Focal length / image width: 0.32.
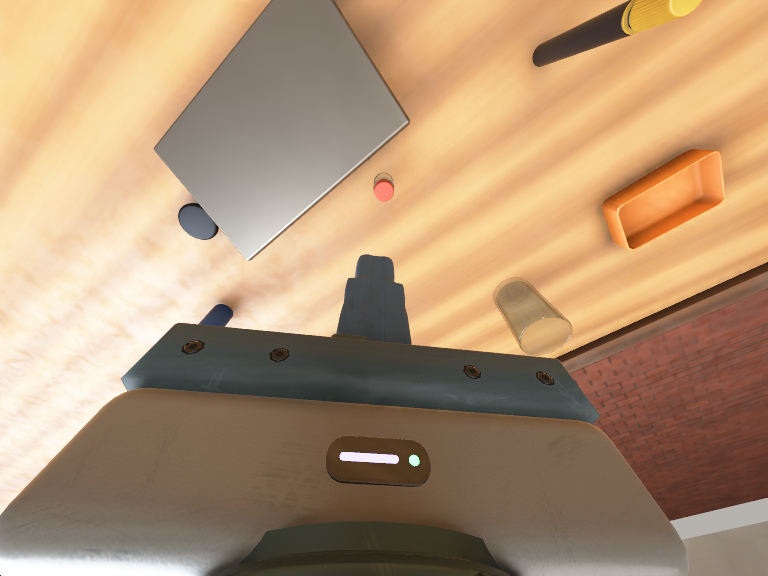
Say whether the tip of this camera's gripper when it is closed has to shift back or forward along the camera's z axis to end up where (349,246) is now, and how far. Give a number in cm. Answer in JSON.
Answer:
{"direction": "forward", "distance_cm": 15.9}

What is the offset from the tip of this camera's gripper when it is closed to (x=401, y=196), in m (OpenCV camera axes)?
(0.025, -0.088, 0.130)

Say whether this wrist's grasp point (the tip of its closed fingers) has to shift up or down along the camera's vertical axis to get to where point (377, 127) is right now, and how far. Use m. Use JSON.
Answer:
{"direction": "up", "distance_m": 0.118}

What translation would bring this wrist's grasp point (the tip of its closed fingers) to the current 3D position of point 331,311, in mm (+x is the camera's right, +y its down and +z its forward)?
(-65, 42, 208)

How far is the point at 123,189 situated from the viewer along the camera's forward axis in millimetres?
287

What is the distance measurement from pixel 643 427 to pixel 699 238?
215.7 cm

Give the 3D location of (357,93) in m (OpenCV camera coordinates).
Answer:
(-0.021, -0.151, 0.213)

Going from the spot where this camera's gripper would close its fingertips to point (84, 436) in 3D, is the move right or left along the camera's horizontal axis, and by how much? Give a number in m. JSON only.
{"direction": "left", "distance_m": 0.046}

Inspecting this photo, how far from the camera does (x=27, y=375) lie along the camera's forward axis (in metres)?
0.426

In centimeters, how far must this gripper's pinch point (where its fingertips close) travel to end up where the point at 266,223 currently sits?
15.0

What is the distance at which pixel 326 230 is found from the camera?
1.025ft

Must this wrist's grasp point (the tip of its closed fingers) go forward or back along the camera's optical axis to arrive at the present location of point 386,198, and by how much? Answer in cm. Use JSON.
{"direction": "forward", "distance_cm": 8.6}

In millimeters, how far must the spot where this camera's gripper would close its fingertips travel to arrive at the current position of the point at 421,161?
169

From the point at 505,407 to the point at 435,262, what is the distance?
279mm

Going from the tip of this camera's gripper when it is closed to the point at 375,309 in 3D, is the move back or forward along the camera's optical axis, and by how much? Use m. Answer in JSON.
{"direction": "back", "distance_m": 0.050}

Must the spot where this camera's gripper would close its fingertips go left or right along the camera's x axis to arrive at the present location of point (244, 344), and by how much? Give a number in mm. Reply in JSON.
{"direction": "left", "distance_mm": 30}

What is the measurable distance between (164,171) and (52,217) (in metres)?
0.149

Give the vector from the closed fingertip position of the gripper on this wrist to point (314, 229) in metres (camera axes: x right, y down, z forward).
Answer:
(-0.073, -0.056, 0.148)

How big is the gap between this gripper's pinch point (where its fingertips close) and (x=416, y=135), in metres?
0.174

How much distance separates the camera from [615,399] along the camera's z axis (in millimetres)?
1609
